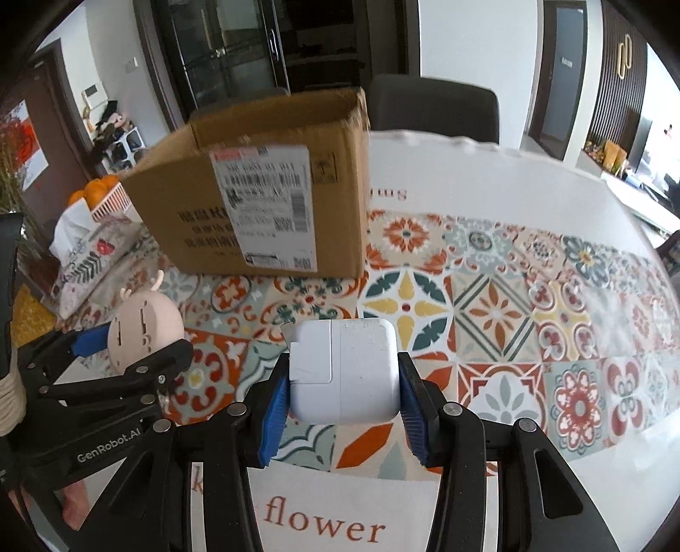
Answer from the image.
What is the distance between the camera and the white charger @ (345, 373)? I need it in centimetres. 9.7 centimetres
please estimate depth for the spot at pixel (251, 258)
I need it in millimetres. 249 millimetres
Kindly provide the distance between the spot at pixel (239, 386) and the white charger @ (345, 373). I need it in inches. 6.1 inches
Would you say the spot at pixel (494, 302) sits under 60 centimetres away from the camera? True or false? true
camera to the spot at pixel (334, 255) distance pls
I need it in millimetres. 232 millimetres
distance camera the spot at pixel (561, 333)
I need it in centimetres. 20.1 centimetres
